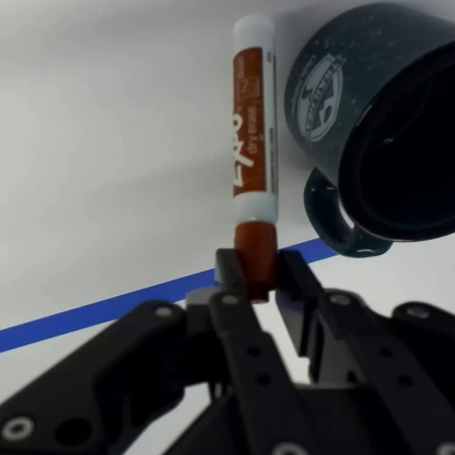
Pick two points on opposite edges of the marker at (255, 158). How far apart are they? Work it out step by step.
Real size ~ 1.6 cm
Opposite edges: (234, 159), (276, 158)
Size in pixels = sqrt((276 - 234)**2 + (159 - 158)**2) = 42 px
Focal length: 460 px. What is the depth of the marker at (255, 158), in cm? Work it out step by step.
Depth = focal length * real size / size in pixels = 460 * 1.6 / 42 = 17.5 cm
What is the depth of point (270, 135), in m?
0.178
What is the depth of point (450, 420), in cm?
7.6
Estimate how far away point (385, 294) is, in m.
0.408
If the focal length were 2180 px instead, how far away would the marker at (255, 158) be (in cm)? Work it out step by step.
Depth = focal length * real size / size in pixels = 2180 * 1.6 / 42 = 83.0 cm
